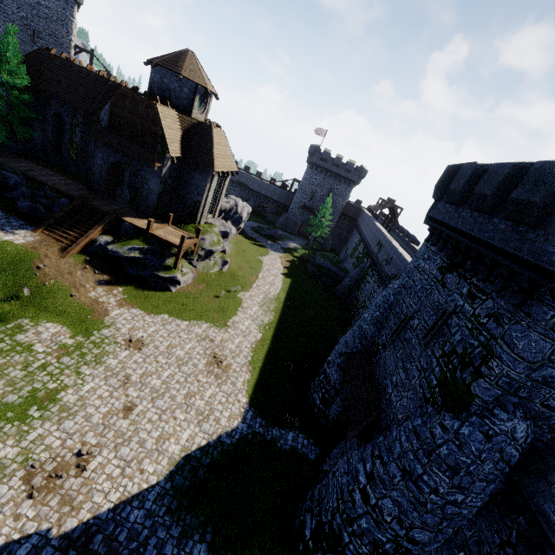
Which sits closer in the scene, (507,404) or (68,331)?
(507,404)

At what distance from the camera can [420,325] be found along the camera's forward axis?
12.5 metres

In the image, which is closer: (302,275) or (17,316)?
(17,316)

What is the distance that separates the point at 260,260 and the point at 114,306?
20976 millimetres

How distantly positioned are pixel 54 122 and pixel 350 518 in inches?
1484

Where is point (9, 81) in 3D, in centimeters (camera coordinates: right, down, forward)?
(-2175, -1597, 2256)

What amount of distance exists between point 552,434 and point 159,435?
15128 mm

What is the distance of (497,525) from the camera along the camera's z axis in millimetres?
9141

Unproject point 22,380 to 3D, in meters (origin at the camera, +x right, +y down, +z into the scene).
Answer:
(-12.07, 4.87, 13.16)

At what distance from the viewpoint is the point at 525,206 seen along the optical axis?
822cm

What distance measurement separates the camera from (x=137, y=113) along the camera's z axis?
22.2m

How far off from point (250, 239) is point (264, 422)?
31.0 metres

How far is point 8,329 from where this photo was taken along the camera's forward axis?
1502cm

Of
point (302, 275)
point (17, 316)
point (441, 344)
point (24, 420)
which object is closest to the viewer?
point (441, 344)

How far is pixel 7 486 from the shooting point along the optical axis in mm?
9938

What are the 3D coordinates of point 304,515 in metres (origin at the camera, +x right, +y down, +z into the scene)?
(1.26, 11.00, 12.83)

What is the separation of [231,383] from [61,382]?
29.5 feet

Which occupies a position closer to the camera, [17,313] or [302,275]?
[17,313]

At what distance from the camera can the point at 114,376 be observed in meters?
15.1

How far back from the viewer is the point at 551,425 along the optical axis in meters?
8.16

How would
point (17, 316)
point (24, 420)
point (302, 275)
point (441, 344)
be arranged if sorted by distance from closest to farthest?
point (441, 344) < point (24, 420) < point (17, 316) < point (302, 275)

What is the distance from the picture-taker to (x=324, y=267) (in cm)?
4209

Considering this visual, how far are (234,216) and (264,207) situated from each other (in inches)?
1123
